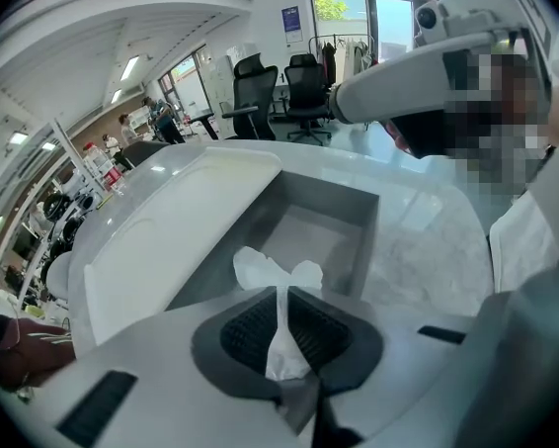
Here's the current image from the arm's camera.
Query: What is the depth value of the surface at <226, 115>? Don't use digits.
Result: seven hundred millimetres
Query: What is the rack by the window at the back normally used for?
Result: Hanging clothes
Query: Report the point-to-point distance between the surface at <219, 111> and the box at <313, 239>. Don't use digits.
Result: three thousand nine hundred fifteen millimetres
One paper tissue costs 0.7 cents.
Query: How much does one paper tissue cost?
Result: 0.7 cents
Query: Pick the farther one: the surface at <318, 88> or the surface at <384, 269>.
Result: the surface at <318, 88>
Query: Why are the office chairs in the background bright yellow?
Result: The office chairs are actually black, not yellow.
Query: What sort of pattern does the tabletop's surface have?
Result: A marble-like pattern
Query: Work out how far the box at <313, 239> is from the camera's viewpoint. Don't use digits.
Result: one hundred sixty-eight millimetres
